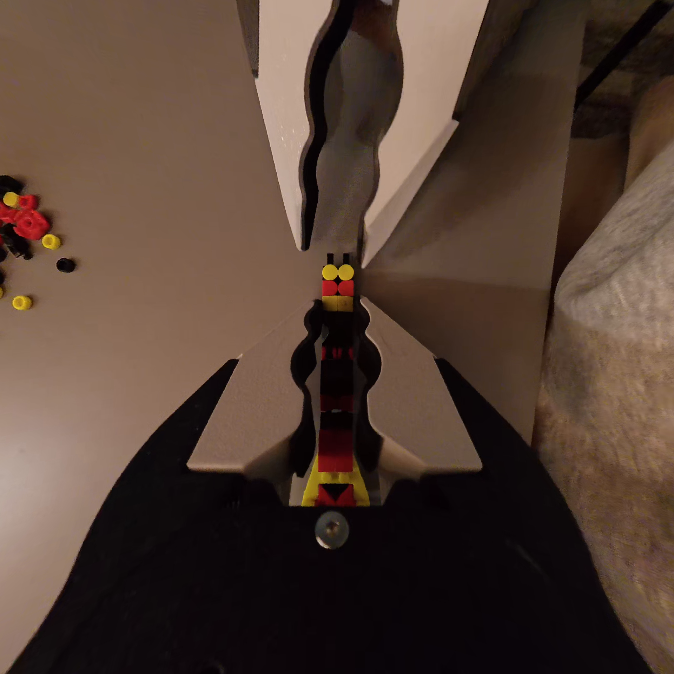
- Depth-wise, how much farther is pixel x=597, y=49 than pixel x=53, y=18?
A) 0.383 m
B) 1.292 m
C) 0.703 m
- C)
- Roughly how far is pixel x=272, y=146 from pixel x=560, y=435 in the actual scene?
A) 0.263 m
B) 0.522 m
C) 0.371 m
D) 0.187 m
- D)
- Estimate the distance between the camera and pixel x=652, y=100.
A) 0.179 m
B) 0.305 m
- A)
